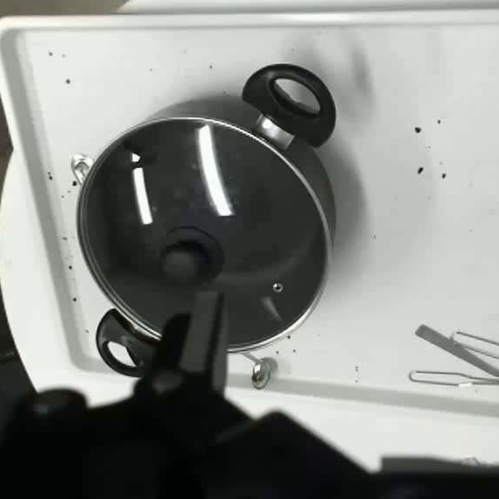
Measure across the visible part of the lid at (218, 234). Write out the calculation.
True size ≈ 24.7 cm
Edge pixels: (77, 209), (329, 254)
Size in pixels = sqrt((329 - 77)^2 + (254 - 209)^2) = 256 px
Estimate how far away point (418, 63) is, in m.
0.59
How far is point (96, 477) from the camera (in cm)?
10.8
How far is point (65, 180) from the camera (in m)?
0.74
